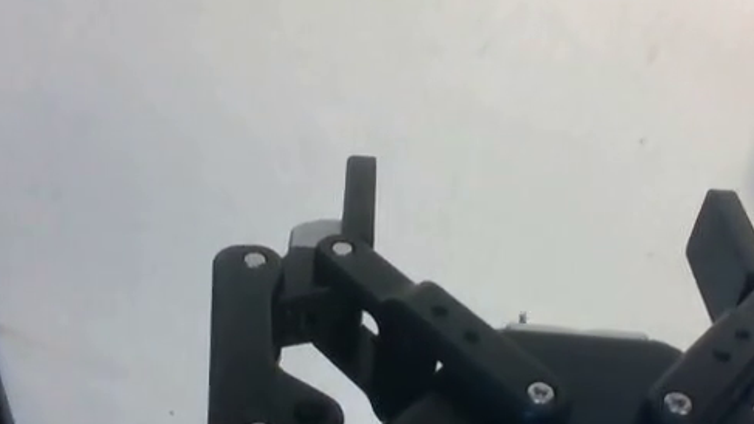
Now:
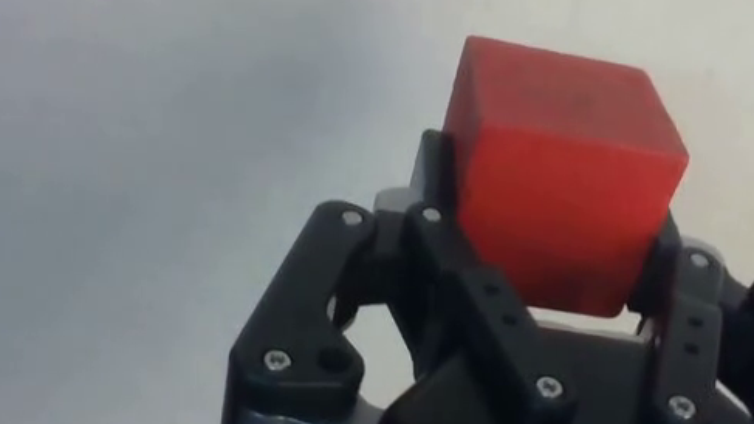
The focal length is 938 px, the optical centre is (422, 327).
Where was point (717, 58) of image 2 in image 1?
out of view
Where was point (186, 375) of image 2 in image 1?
[222, 111]
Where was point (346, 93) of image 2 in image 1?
out of view
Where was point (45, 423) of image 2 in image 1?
[124, 164]
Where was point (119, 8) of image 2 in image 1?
out of view
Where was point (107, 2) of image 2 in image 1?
out of view
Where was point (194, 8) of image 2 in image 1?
out of view
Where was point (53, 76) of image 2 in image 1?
out of view
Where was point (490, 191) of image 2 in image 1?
out of view
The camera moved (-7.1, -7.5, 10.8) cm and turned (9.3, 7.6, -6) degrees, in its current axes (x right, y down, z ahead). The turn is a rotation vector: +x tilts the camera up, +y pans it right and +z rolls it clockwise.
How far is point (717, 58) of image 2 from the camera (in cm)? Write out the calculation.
Match in image 1: out of view, so can't triangulate
Estimated depth ≈ 37.4 cm
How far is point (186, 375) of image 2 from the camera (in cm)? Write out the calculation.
Match in image 1: (222, 111)
Lens distortion: small
Without the rotation = (222, 111) rotated by (-9.3, -7.6, 6) degrees = (111, 236)
Shift in y = 236 − 375 = -139 px
Pixels from centre = 236 − 327 = -91 px
Depth = (focal length × move down − pixels from centre × move ahead) / shift = (938 × (-7.5) − (-91) × 10.8) / (-139) = (-7035 − (-982.8)) / (-139) = -6052.2 / (-139) = 43.5 cm
